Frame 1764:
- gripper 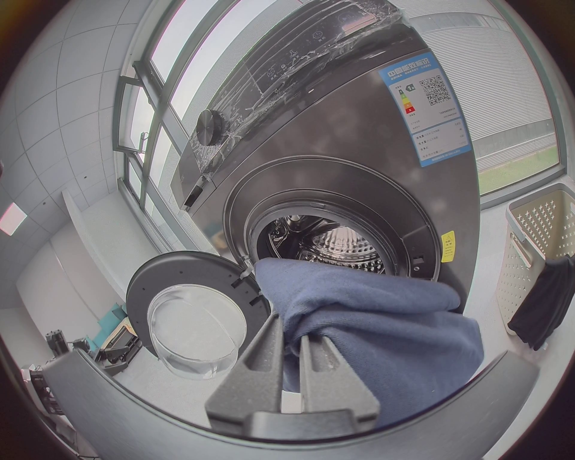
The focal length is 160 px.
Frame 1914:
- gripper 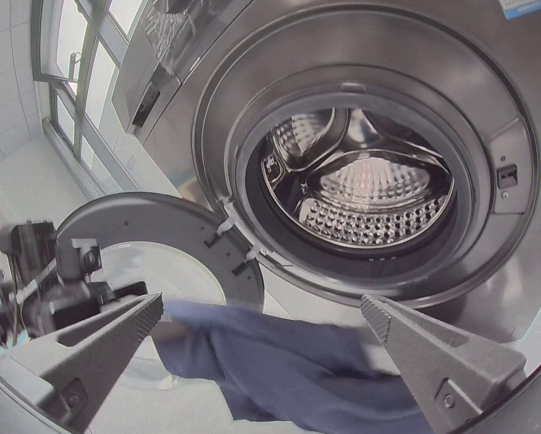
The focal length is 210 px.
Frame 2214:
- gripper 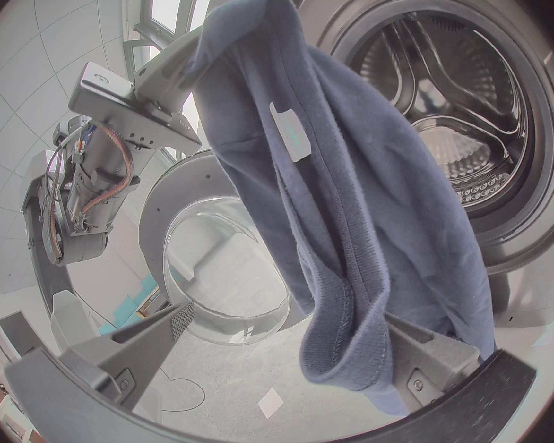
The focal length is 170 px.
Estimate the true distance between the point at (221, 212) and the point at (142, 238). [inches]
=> Roughly 8.3 in.
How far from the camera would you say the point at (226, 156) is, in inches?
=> Roughly 4.3 in.
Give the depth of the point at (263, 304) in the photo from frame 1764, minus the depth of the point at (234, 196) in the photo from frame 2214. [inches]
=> 5.6 in.
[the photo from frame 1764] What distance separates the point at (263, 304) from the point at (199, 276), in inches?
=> Roughly 7.7 in.
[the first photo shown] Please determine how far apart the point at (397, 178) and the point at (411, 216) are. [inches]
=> Roughly 2.3 in.
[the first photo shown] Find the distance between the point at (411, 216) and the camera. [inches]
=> Roughly 6.5 in.
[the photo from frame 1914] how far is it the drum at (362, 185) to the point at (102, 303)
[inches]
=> Roughly 22.8 in.
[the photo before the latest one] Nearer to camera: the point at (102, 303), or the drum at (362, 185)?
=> The point at (102, 303).
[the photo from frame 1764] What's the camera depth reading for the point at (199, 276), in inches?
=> Roughly 13.9 in.
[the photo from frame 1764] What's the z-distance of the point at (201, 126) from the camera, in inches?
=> Roughly 8.0 in.
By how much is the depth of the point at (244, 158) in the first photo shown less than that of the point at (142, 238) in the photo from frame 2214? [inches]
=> 3.2 in.
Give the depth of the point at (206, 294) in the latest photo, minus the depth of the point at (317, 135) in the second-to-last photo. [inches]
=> -6.6 in.
